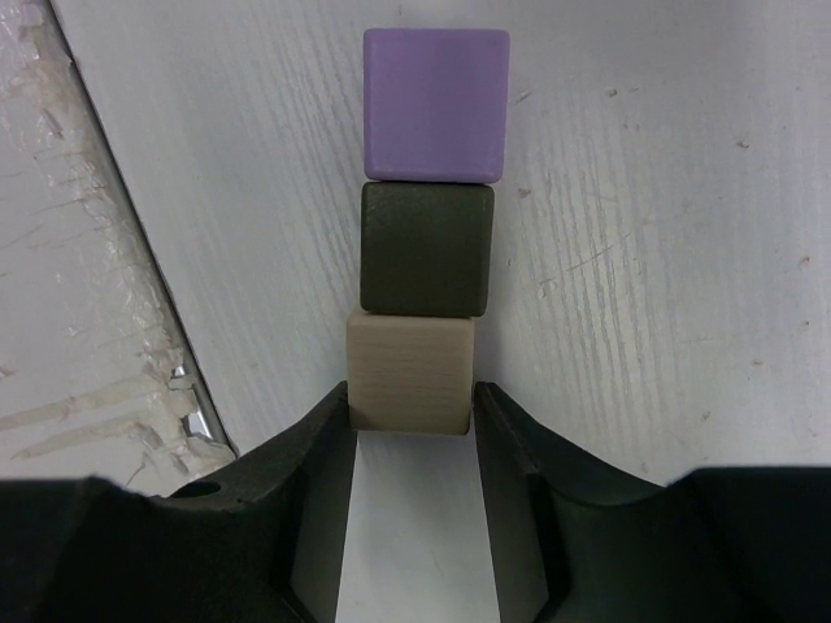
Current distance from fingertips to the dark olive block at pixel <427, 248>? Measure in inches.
2.0
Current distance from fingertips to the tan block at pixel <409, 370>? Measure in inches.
1.1
